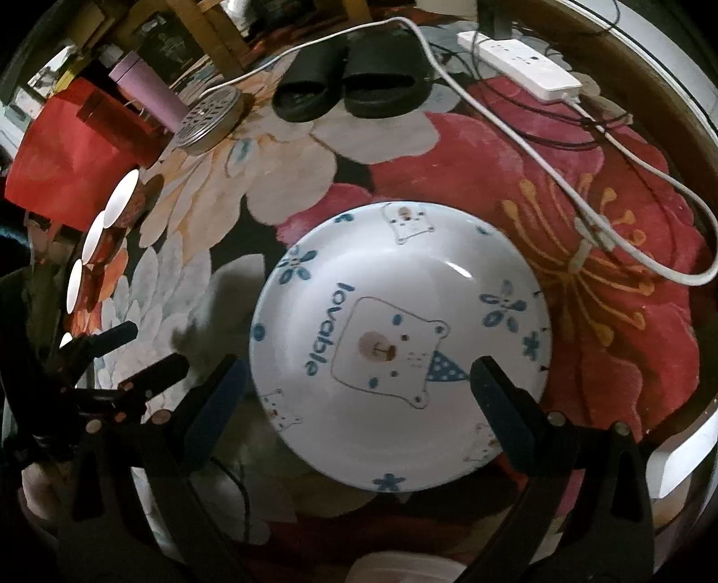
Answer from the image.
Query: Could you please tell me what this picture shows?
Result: It shows a decorated plate lying on a floral surface, with a gripper's dark fingers reaching in at the bottom and various household items around it.
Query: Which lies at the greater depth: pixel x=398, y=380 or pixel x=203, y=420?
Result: Pixel x=398, y=380 is deeper.
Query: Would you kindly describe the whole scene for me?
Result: A white plate with blue decorations rests on a cloth or rug patterned with big red, grey and tan flowers, and dark gripper fingers extend in from the lower edge. Behind it are a pair of black sandals, a white power strip with cables and a round metallic object with holes. On the left are a red object, a pinkish-purple cylinder and some cups with white insides.
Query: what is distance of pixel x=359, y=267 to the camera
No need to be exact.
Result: Depth: 20 cm.
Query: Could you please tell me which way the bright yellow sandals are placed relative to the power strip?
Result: The sandals are black, left of the power strip.
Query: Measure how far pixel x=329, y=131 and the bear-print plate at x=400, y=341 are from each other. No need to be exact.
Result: The distance is about 24 cm.
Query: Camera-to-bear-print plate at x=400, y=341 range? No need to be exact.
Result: Its depth is about 18 cm.
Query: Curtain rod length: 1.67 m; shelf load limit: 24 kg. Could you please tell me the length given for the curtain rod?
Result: The curtain rod's length is given as 1.67 m.
